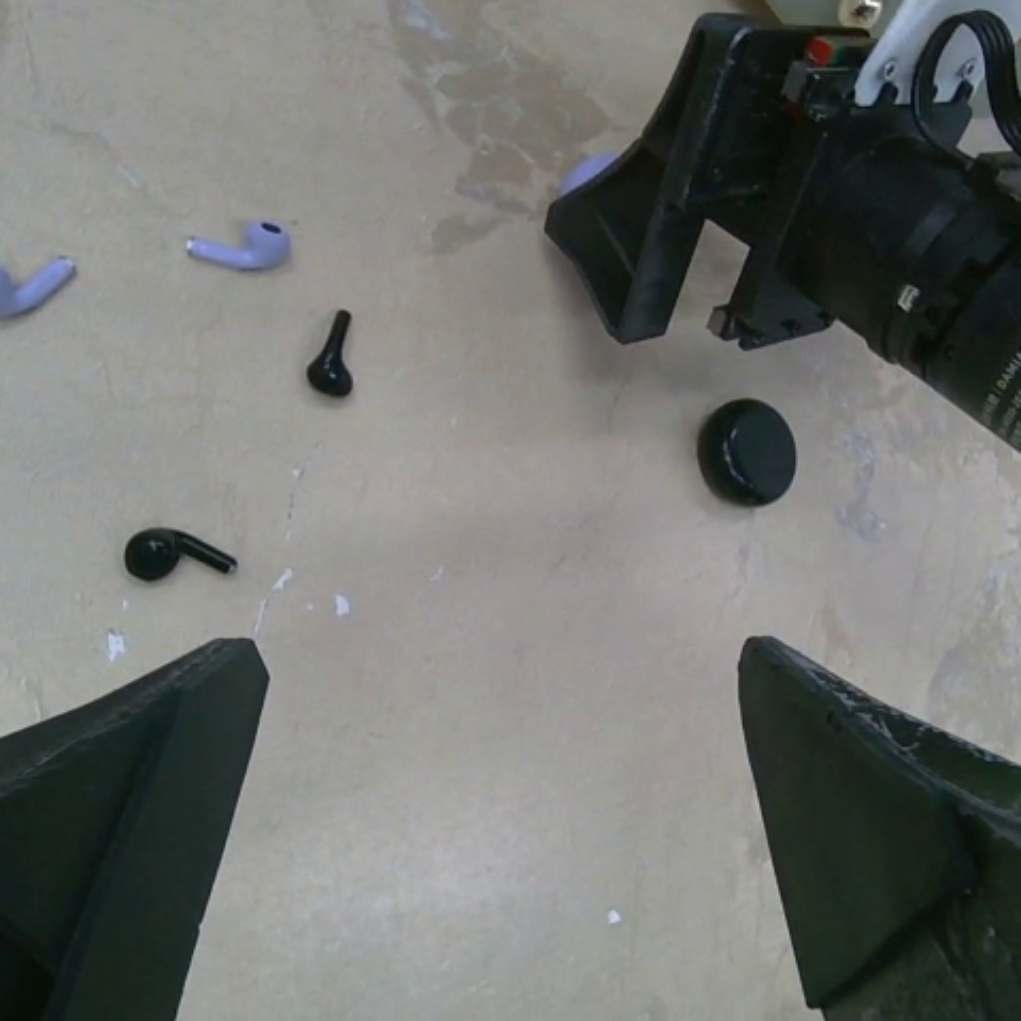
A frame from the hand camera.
(1) What distance separates the closed black round case from the camera?
Solution: ~365 millimetres
(2) Confirm or deny: the closed black round case is wider than 20 millimetres. Return a boolean.
Solution: True
